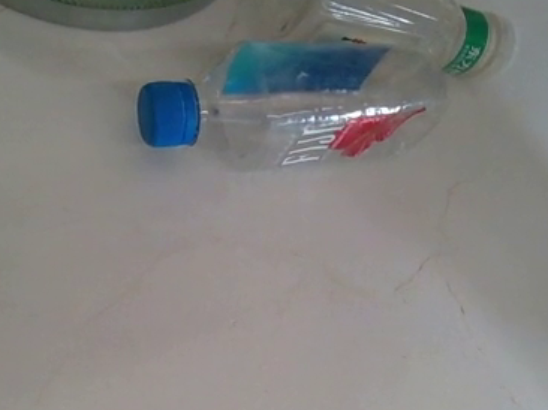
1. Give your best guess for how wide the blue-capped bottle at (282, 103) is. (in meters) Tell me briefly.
To grasp the blue-capped bottle at (282, 103), the gripper must open about 0.059 meters.
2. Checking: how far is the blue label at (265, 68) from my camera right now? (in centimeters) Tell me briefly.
In camera coordinates, the blue label at (265, 68) has a depth of 27.7 centimeters.
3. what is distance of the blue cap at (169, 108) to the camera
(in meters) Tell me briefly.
The depth of the blue cap at (169, 108) is 0.268 meters.
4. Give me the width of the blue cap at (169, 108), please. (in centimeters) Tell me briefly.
A gripper closing on the blue cap at (169, 108) needs an opening of about 2.9 centimeters.
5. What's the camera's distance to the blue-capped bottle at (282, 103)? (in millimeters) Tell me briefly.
From the lens, the blue-capped bottle at (282, 103) is about 276 millimeters away.
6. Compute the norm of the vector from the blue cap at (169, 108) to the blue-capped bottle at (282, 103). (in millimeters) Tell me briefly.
The blue cap at (169, 108) and the blue-capped bottle at (282, 103) are 53 millimeters apart.
